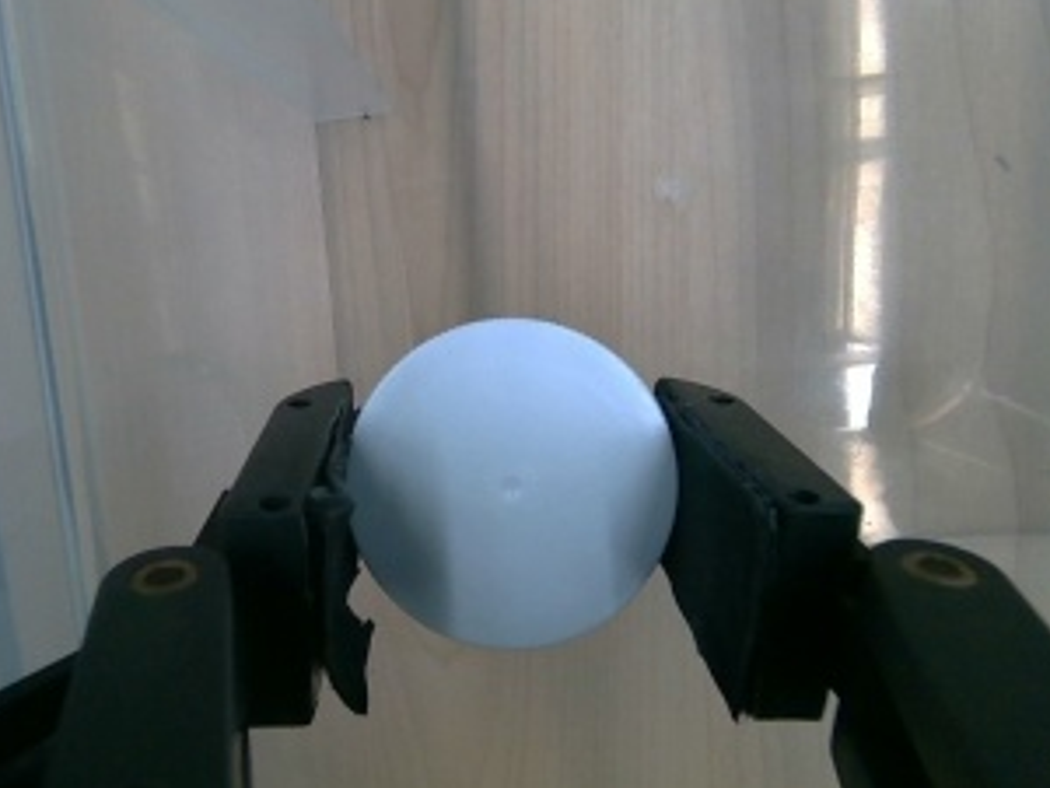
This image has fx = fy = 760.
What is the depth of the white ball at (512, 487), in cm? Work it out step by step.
Actual size ~ 3.8 cm
Edge pixels: (512, 320), (512, 646)
Size in pixels = 646 - 320 = 326 px
Distance from the camera = focal length * actual size / size in pixels = 760 * 3.8 / 326 = 8.9 cm
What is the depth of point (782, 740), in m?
0.16
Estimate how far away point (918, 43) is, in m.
0.14
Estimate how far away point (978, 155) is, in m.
0.14
